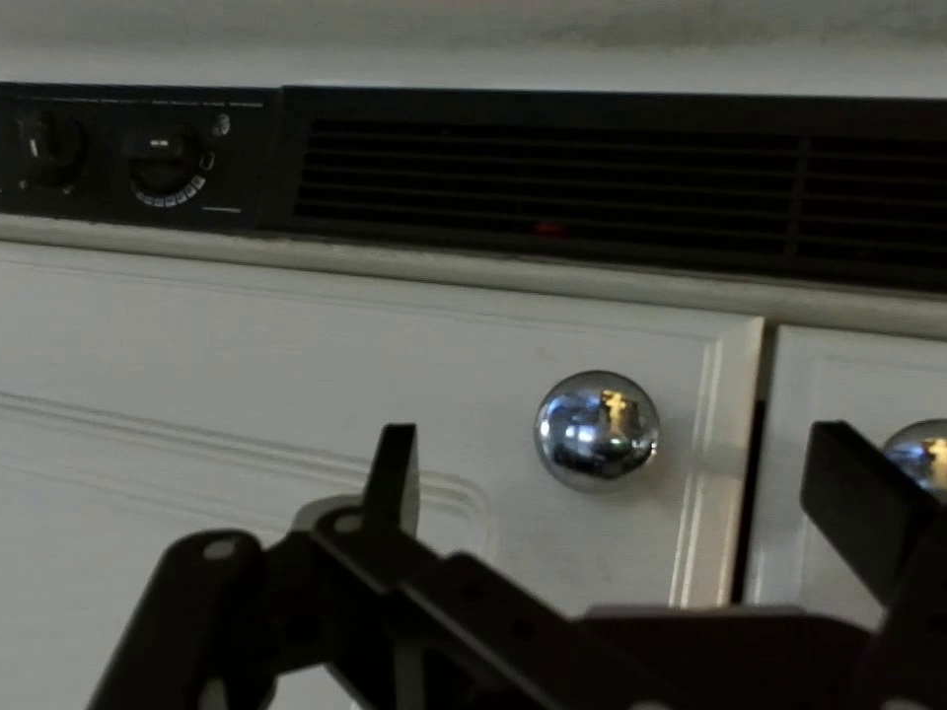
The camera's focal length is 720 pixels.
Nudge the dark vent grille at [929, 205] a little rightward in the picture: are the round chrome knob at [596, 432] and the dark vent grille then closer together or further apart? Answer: further apart
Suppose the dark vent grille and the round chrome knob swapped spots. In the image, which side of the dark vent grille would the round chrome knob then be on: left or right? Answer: right
